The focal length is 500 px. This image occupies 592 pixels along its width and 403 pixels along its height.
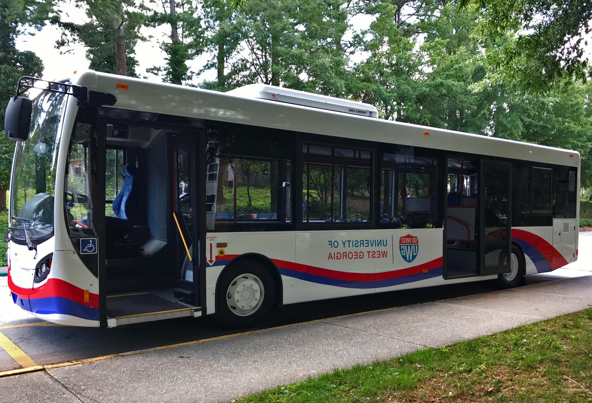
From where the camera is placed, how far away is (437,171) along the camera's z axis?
911cm

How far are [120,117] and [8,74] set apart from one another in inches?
620

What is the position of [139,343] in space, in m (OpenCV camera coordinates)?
(-1.90, 1.72, 6.09)

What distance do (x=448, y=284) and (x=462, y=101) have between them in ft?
43.0

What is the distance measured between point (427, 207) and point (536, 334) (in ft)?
10.5

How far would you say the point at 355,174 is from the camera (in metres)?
7.93

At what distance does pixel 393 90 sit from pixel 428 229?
43.2ft

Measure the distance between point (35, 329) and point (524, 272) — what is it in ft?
30.7

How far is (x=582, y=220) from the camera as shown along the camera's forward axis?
144 ft

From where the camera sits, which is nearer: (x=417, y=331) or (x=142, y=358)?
(x=142, y=358)

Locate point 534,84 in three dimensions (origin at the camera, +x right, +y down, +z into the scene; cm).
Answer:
(489, -241, 1034)

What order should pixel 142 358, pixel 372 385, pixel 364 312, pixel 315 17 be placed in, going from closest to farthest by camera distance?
pixel 372 385 → pixel 142 358 → pixel 364 312 → pixel 315 17

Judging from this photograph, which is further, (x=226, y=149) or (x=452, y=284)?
(x=452, y=284)

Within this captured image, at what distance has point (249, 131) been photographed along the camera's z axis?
6750 mm

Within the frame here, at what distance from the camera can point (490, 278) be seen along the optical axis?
1008 centimetres

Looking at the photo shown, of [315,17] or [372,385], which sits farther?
[315,17]

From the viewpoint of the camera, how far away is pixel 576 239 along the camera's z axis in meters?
12.0

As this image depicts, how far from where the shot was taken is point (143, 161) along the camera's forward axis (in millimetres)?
7859

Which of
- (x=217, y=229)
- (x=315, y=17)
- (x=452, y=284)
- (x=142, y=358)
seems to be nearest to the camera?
(x=142, y=358)

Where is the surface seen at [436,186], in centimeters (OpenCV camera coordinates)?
(255, -27, 910)

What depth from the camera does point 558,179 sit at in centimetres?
1155

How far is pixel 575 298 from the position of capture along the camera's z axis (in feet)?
29.9

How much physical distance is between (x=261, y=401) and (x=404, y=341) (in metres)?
2.55
